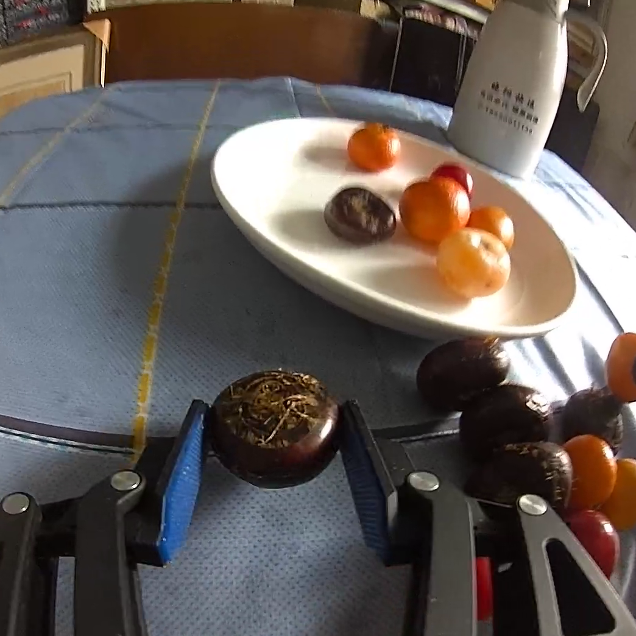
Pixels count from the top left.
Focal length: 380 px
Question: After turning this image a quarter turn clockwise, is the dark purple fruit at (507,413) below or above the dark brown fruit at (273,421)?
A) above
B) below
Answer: B

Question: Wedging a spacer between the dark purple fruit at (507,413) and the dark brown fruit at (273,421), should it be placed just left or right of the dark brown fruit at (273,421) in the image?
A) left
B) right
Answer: B

